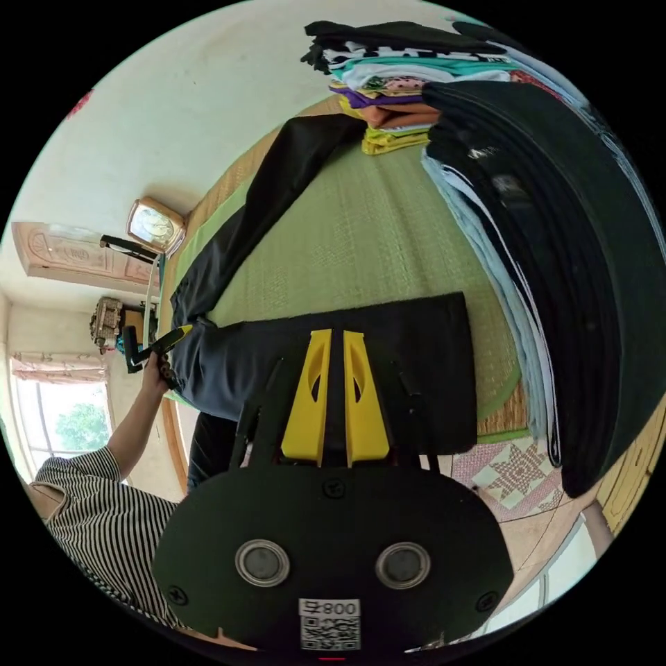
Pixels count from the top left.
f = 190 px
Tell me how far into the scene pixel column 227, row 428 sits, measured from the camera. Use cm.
51.9 cm

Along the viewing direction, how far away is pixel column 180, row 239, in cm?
86.9 cm

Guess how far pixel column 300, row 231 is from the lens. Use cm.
38.1 cm

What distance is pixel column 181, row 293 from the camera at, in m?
0.702 m

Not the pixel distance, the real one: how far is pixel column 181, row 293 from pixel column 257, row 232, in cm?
56.7 cm

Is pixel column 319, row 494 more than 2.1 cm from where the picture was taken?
yes

